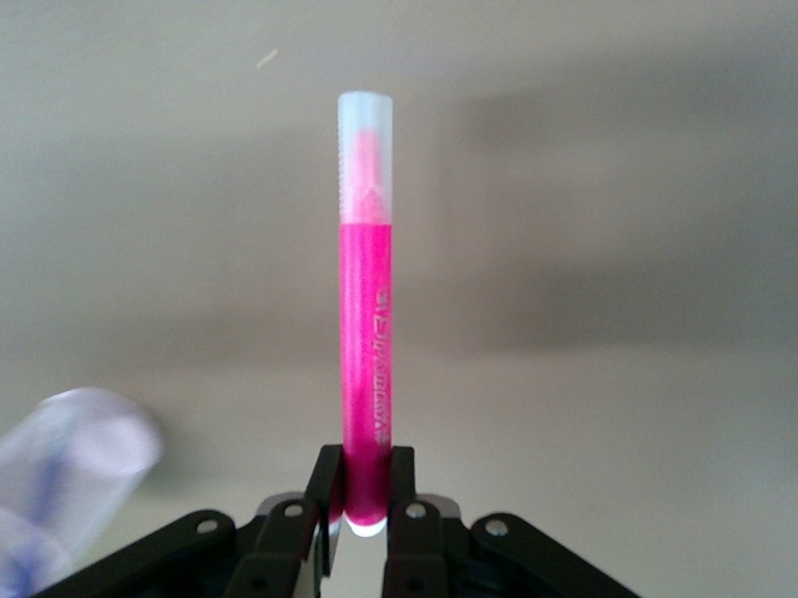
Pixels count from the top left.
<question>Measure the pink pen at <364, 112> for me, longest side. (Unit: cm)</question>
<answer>13</answer>
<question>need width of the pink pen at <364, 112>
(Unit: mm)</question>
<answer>15</answer>
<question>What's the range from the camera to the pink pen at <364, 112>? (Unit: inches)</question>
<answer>5</answer>
